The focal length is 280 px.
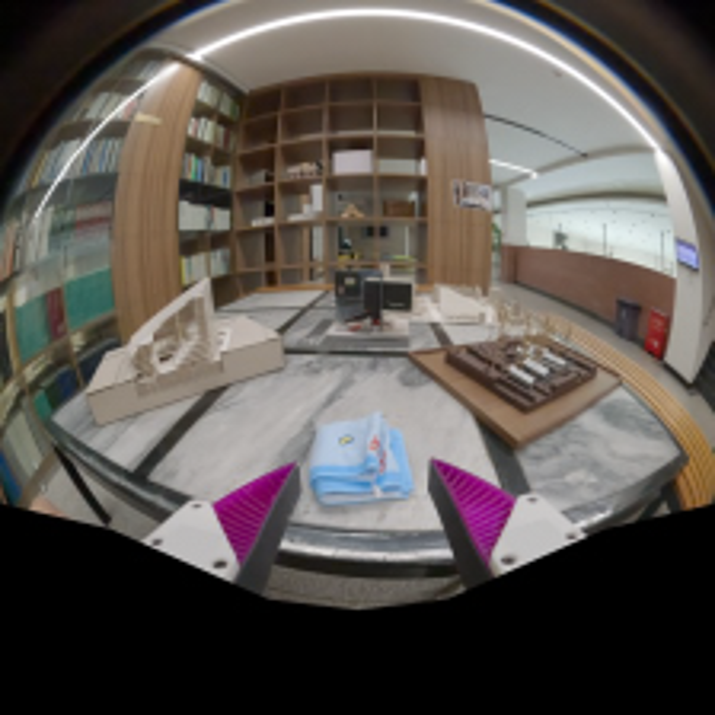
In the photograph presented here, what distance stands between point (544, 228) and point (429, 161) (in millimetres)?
5466

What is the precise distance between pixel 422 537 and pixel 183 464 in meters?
0.38

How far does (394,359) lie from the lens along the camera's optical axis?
2.546 ft

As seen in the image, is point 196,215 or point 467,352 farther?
point 196,215

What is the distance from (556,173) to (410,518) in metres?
7.59

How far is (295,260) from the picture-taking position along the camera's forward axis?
3575 millimetres

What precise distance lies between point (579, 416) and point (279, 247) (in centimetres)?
316.4

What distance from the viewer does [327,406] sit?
1.809 ft

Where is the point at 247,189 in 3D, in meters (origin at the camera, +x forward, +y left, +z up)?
(2.683, 1.311, 1.980)

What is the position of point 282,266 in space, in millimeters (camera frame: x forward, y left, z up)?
(2995, 861, 1032)

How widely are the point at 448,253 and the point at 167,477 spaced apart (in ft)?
9.71

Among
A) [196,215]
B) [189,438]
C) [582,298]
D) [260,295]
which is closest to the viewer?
[189,438]

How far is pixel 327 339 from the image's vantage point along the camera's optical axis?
91.8 cm

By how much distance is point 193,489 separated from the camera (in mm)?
322

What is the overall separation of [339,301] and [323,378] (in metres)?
0.47

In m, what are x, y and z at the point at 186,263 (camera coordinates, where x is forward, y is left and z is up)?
(2.072, 1.548, 0.846)

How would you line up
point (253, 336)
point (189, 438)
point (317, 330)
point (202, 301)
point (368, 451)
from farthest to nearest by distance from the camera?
point (317, 330) → point (253, 336) → point (202, 301) → point (189, 438) → point (368, 451)

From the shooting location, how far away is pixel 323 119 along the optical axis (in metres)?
2.31

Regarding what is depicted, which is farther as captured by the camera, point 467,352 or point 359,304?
point 359,304

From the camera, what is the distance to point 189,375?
0.56m

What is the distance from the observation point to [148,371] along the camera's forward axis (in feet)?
1.59

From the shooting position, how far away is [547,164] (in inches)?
156.14

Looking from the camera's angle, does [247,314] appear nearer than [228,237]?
Yes
